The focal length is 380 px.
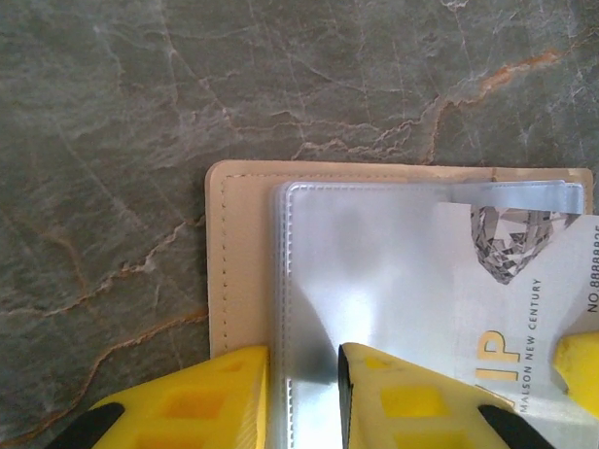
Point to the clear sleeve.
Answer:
[372,271]

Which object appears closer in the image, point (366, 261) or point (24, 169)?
point (24, 169)

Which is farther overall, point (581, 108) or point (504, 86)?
point (581, 108)

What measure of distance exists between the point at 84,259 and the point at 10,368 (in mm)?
24

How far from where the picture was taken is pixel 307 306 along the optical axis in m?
0.09

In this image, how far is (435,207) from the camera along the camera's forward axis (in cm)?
10.7

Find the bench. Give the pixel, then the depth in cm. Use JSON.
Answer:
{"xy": [140, 106], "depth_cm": 8.1}

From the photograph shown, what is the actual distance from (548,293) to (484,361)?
0.086 ft

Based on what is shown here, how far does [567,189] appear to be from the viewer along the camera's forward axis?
14.2cm

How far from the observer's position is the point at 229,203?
0.09 m

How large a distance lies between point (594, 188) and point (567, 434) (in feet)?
0.37

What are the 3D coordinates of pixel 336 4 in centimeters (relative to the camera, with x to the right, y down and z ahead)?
(1.0, -6.1, 10.4)

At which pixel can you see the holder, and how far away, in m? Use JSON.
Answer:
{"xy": [241, 262], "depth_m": 0.089}

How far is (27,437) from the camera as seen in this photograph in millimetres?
73

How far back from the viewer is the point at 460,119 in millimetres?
129

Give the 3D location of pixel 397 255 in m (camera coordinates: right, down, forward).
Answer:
(0.026, 0.008, 0.102)

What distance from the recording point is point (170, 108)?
0.277 feet

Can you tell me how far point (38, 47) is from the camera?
7.2 cm

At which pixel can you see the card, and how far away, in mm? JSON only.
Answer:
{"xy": [538, 311], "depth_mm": 108}

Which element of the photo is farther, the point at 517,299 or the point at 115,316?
the point at 517,299

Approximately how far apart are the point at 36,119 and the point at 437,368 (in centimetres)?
11.5
